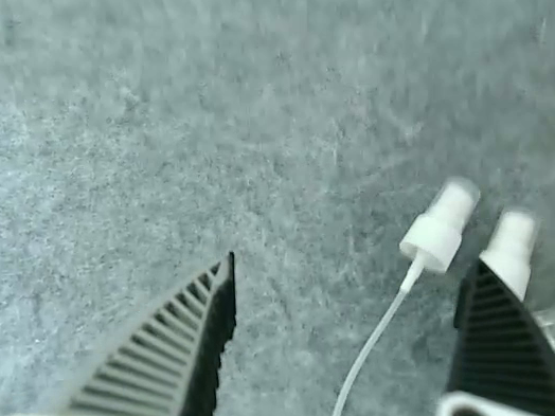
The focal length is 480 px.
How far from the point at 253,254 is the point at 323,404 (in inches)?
2.76

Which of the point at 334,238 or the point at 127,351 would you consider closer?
the point at 127,351

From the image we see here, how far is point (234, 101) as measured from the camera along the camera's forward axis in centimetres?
22.3

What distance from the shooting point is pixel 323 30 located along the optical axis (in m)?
0.226

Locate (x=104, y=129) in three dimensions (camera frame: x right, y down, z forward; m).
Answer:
(-0.081, -0.037, 0.227)

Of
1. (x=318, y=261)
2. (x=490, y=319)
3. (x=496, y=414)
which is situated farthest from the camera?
(x=318, y=261)

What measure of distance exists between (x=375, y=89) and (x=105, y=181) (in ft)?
0.432

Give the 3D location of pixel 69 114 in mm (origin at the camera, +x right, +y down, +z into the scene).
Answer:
(-99, -44, 230)

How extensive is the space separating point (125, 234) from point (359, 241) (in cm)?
10.5

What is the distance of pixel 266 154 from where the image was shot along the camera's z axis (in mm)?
218

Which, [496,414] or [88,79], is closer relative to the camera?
[496,414]

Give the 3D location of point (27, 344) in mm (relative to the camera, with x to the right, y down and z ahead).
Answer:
(-111, 61, 217)

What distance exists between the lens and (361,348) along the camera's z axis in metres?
0.203

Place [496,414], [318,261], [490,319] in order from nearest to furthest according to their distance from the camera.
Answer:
[496,414]
[490,319]
[318,261]

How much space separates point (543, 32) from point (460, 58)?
0.039 meters

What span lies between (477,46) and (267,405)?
18.6 cm

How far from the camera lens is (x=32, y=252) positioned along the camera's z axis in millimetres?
222

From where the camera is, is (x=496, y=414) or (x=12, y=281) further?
(x=12, y=281)

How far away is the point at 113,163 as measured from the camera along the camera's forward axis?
22.4 cm

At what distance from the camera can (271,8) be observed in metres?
0.229

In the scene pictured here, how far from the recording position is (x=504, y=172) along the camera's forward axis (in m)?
0.209

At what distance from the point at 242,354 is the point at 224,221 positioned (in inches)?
2.29

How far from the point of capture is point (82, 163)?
226 millimetres
